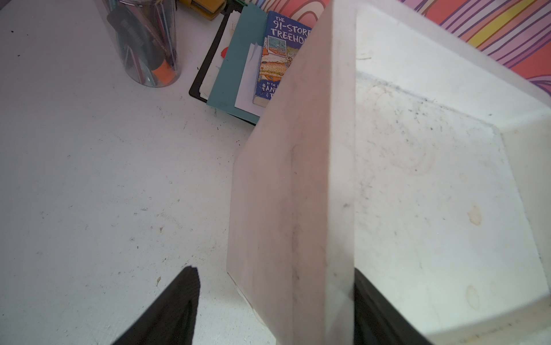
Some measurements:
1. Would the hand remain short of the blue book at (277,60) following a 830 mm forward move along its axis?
no
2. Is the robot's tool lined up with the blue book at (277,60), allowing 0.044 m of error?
no
